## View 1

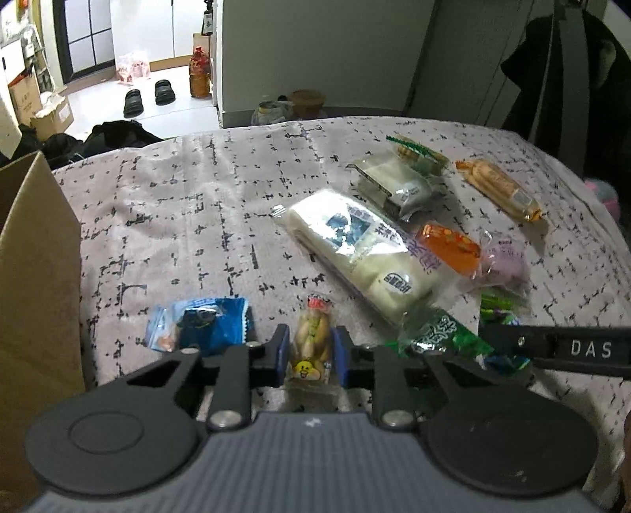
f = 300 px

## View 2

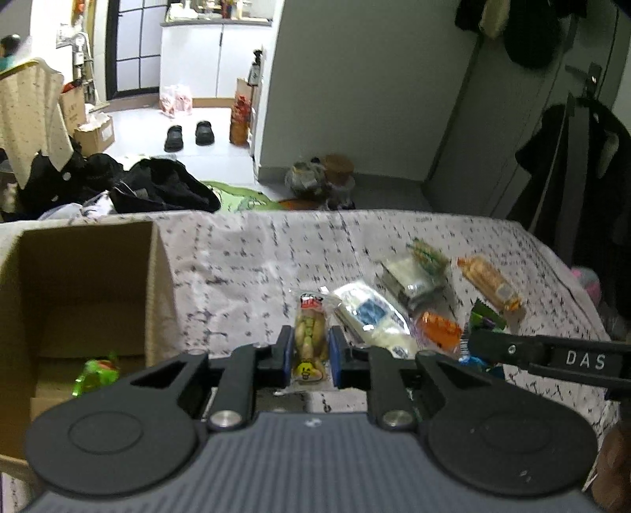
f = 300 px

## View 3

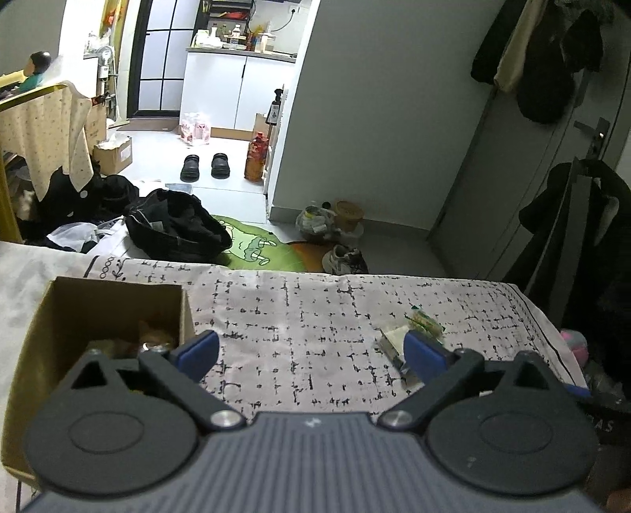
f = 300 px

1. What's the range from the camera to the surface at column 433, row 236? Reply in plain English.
1.592 m, roughly.
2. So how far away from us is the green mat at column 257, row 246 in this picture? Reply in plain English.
Depth: 1.228 m.
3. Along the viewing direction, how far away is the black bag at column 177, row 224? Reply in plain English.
I'd say 0.926 m.
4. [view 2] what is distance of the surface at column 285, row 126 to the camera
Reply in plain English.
Approximately 1.188 m.
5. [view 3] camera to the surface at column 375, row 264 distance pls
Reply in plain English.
Close to 1.318 m.
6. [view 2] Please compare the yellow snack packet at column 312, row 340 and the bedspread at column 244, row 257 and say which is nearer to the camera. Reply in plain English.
I'd say the yellow snack packet.
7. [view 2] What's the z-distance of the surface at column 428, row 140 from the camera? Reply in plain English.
The camera is 1.357 m from the surface at column 428, row 140.
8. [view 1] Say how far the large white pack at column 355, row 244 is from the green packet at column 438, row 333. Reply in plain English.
0.073 m or so.
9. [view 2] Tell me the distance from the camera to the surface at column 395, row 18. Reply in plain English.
0.875 m, roughly.
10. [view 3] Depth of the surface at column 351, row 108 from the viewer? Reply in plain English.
Depth: 1.127 m.
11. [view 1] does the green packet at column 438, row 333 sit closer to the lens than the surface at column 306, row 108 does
Yes
